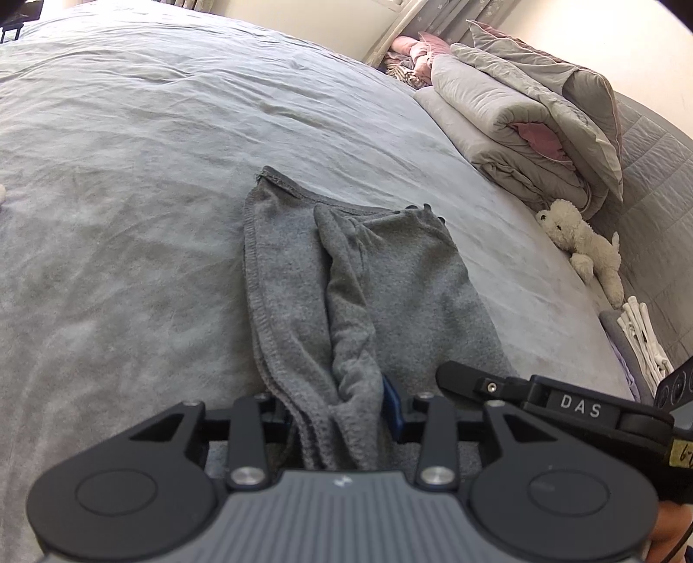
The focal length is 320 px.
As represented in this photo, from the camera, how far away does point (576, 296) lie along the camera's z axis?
50.5 centimetres

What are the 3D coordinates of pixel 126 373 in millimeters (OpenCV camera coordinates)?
(-96, 30, 119)

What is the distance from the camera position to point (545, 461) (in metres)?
0.057

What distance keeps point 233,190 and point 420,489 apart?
0.232 meters

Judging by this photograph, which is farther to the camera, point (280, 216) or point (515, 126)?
point (515, 126)

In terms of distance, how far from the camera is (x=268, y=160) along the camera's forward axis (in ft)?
0.908

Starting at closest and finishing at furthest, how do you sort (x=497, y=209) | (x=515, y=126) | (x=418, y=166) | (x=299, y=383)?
1. (x=299, y=383)
2. (x=418, y=166)
3. (x=497, y=209)
4. (x=515, y=126)

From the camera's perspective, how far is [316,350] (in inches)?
5.97

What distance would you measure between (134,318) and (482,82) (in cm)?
98.4

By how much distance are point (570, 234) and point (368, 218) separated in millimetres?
631

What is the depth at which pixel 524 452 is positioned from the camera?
6.2 cm

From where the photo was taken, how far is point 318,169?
1.010 ft

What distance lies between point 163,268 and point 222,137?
0.178 m

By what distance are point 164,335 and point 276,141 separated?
257 millimetres

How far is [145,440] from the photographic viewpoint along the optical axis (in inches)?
2.77

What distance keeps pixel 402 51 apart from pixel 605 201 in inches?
62.74

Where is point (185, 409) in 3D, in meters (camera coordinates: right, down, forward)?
(-0.046, 0.031, 0.085)

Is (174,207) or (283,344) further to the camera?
(174,207)

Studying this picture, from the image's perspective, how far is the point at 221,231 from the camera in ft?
0.642

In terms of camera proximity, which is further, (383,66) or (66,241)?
(383,66)

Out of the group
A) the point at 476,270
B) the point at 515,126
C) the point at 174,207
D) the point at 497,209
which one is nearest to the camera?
the point at 174,207

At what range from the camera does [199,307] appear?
0.158 metres

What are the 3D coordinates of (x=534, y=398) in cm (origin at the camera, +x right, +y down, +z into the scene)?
(9.1, 4.4, 12.9)
